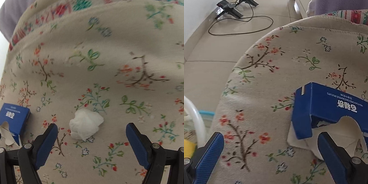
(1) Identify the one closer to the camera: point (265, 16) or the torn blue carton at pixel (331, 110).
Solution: the torn blue carton at pixel (331, 110)
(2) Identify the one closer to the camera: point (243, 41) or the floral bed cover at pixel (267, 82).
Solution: the floral bed cover at pixel (267, 82)
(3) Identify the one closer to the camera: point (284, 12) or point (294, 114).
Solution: point (294, 114)
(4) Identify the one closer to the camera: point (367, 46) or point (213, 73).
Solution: point (367, 46)
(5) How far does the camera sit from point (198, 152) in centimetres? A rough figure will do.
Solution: approx. 7 cm
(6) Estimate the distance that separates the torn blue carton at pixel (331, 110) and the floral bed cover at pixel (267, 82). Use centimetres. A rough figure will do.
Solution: approx. 8 cm
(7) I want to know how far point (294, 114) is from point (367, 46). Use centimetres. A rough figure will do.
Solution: approx. 14 cm
